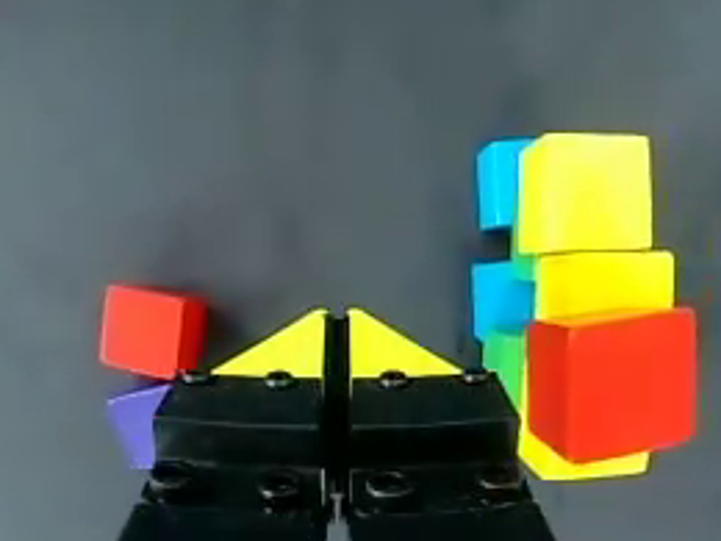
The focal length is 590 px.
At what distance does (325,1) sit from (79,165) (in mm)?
130

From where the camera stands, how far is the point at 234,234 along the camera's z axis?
0.231m

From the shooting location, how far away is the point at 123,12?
9.11 inches

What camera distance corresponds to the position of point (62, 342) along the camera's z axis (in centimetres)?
23.2

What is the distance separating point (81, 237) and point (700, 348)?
10.62 inches

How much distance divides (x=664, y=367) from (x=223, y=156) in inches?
7.16

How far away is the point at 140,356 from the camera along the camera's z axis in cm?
20.1

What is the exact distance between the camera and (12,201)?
0.232 m

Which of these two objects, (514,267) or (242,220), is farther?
(242,220)

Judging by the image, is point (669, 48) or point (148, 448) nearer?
point (148, 448)

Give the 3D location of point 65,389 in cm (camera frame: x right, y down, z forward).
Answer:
(-12.6, 5.9, 23.2)

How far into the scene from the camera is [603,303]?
14.0cm

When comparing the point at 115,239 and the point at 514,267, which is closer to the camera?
the point at 514,267

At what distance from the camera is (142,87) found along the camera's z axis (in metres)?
0.231

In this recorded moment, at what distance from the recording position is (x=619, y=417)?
11.1 centimetres

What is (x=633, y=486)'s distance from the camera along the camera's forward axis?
0.228 meters

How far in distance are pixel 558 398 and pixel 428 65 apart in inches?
6.25

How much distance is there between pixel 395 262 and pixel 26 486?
0.661 feet

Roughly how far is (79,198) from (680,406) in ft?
0.757

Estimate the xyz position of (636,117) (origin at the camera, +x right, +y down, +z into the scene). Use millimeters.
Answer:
(120, -60, 228)

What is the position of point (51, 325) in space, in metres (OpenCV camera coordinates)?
(-0.132, 0.032, 0.232)
